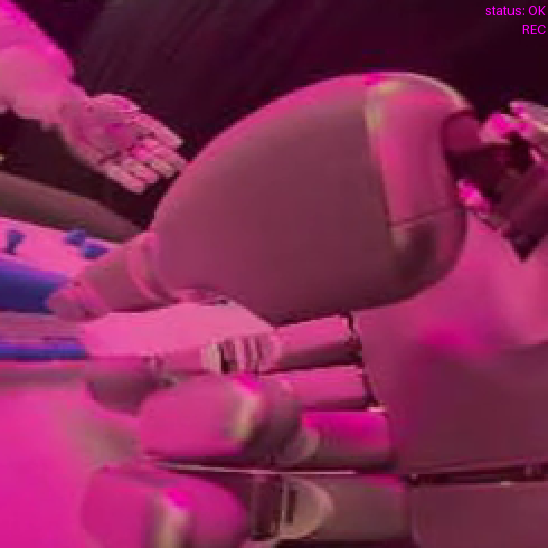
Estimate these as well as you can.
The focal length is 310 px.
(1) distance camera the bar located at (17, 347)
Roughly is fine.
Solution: 12 cm
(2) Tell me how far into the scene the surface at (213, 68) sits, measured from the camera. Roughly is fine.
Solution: 125 cm
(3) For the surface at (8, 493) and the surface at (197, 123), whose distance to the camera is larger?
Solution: the surface at (197, 123)
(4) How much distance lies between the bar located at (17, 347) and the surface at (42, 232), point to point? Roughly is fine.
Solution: 24 cm
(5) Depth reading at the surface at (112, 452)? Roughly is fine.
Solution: 11 cm
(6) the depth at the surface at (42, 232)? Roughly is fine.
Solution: 31 cm
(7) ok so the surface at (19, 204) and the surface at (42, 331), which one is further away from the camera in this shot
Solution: the surface at (19, 204)
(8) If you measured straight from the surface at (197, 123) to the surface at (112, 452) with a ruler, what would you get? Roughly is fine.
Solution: 133 cm
